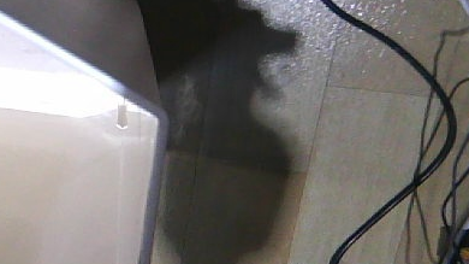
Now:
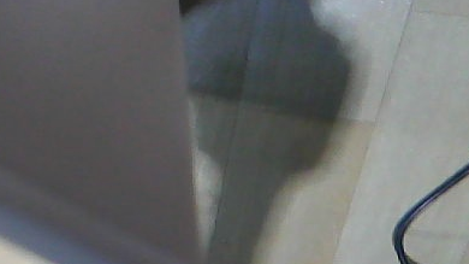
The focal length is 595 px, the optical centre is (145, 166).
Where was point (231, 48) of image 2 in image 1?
[190, 114]
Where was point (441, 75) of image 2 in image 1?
[355, 135]
